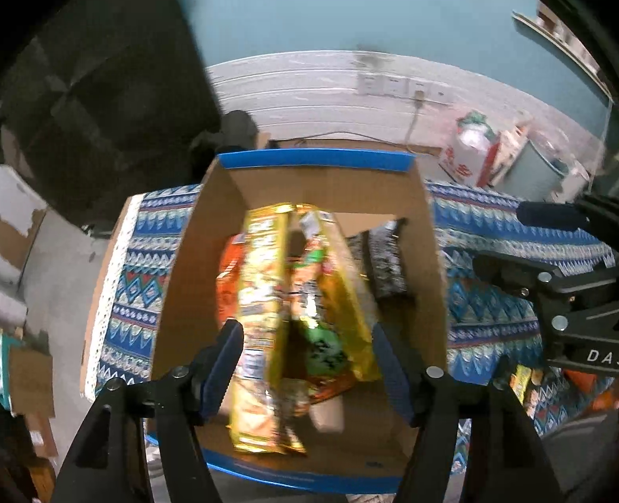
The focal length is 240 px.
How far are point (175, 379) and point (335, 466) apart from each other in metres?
0.178

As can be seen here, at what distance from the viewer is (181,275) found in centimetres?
20.7

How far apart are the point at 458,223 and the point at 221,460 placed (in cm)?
38.5

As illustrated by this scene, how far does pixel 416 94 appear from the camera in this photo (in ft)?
2.163

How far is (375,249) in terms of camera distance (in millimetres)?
251

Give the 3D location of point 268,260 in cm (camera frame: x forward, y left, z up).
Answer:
(20.4, 3.4, -0.8)

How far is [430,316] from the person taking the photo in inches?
6.98

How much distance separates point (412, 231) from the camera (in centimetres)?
23.9

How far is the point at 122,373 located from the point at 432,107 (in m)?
1.104

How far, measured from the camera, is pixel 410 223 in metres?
0.246

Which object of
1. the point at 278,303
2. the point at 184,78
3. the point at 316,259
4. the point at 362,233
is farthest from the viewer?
the point at 184,78

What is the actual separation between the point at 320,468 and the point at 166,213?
422mm

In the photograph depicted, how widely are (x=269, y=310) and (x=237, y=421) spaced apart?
97mm

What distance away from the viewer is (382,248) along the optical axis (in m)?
0.244

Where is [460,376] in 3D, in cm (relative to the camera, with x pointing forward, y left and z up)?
(20.7, -17.1, -13.8)

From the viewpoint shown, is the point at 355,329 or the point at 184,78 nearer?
the point at 355,329

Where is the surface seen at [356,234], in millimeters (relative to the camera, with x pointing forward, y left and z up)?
(319, -62, 23)

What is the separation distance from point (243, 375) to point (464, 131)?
85.7 cm

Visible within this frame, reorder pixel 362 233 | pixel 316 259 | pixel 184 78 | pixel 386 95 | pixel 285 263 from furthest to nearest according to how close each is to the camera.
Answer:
pixel 386 95 > pixel 184 78 > pixel 362 233 > pixel 316 259 > pixel 285 263

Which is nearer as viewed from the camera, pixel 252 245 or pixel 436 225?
pixel 252 245

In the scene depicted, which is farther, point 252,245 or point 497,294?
point 497,294

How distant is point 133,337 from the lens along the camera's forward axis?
11.01 inches

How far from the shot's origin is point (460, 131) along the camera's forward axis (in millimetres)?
605
